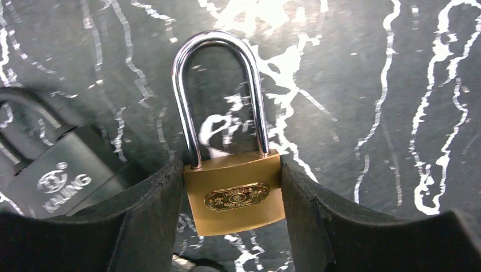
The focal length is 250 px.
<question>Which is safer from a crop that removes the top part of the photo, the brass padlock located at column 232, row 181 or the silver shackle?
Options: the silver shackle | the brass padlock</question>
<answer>the brass padlock</answer>
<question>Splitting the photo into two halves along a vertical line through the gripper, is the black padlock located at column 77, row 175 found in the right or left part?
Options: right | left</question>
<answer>left</answer>
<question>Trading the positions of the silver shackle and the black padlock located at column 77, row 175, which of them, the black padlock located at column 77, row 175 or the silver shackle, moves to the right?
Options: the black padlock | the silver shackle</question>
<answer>the black padlock</answer>
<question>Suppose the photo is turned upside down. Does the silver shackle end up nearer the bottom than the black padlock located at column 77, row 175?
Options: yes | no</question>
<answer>yes</answer>
